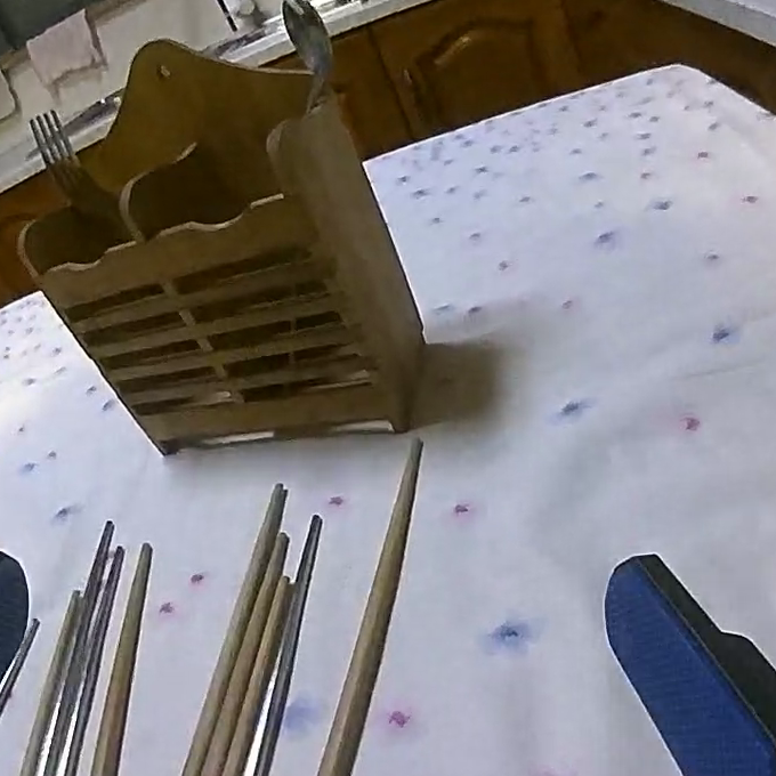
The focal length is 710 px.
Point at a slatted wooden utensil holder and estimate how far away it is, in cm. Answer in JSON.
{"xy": [256, 305], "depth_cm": 28.2}
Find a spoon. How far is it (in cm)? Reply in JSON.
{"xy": [307, 26], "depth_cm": 24.8}
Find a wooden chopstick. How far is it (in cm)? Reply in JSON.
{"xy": [345, 742], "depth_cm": 19.1}
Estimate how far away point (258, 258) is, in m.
0.266
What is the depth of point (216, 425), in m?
0.335
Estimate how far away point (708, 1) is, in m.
0.484
